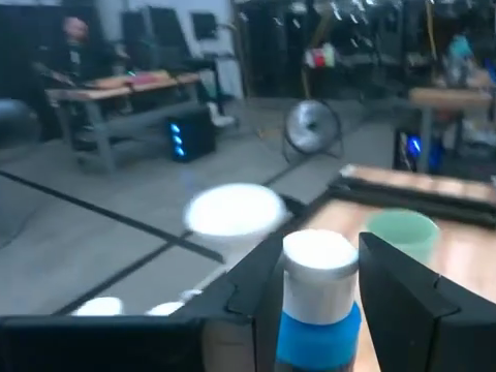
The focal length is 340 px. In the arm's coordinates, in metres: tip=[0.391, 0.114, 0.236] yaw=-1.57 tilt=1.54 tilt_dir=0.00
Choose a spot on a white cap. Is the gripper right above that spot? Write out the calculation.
White cap: pixel (319, 295)
Where the gripper would land: (325, 247)
Offset right in the image ≈ -0.003 m
Offset up in the image ≈ -0.014 m
Image right, in the arm's axes = (cos(yaw), sin(yaw)) = (cos(-1.57), sin(-1.57)) = (0.001, -1.000)
Image up, in the arm's axes = (-sin(yaw), cos(yaw)) = (1.000, 0.001)
Move = offset right × image right + offset up × image up = -0.003 × (0.001, -1.000) + (-0.014) × (1.000, 0.001) = (-0.014, 0.003) m
New position = tip + move = (0.391, 0.114) + (-0.014, 0.003) = (0.377, 0.117) m
Length of the move = √((-0.014)² + 0.003²) = 0.014 m
Lined up (within 0.02 m)? 0.014 < 0.02, so yes
